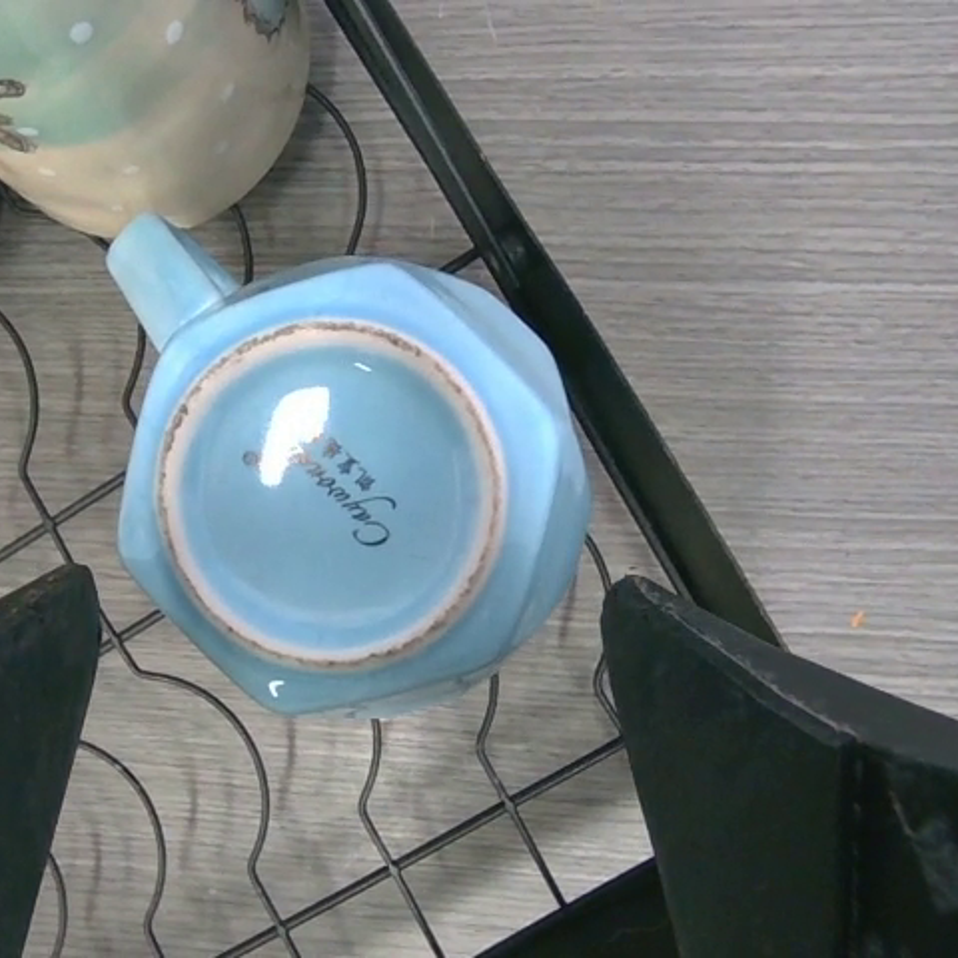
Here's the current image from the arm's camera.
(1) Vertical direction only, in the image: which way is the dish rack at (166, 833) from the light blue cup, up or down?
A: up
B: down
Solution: B: down
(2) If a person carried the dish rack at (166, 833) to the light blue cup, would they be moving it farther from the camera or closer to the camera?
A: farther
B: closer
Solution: B: closer
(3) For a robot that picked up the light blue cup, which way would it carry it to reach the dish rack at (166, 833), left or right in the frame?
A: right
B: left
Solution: B: left
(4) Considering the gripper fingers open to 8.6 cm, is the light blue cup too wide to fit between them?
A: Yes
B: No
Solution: B: No
